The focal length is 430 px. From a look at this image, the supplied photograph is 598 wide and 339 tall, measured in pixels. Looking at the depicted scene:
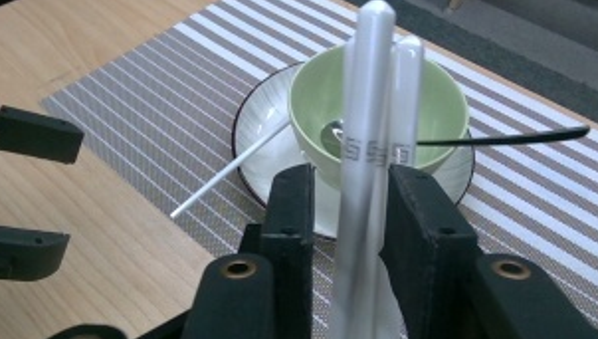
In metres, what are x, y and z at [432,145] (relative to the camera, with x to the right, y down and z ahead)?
(0.086, -0.015, 0.275)

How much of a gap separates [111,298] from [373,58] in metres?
0.256

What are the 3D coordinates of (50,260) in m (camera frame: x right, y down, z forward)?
(-0.099, 0.036, 0.173)

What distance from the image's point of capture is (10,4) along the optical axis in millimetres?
475

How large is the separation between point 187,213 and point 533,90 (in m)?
1.243

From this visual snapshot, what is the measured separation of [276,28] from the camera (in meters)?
0.453

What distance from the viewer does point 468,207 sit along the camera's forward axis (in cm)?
32.1

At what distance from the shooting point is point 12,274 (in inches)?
6.66

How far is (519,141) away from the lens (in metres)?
0.230

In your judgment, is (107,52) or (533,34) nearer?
(107,52)

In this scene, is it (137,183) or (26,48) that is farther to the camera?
(26,48)

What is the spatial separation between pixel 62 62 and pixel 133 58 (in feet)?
0.220

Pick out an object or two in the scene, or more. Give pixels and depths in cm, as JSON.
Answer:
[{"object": "white chopsticks", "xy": [371, 163], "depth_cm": 9.2}]

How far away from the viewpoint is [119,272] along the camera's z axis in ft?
0.950

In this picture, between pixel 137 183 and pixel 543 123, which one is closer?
pixel 137 183

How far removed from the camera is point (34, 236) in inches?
6.72

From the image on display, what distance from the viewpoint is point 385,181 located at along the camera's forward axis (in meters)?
0.094

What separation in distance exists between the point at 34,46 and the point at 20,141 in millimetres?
260
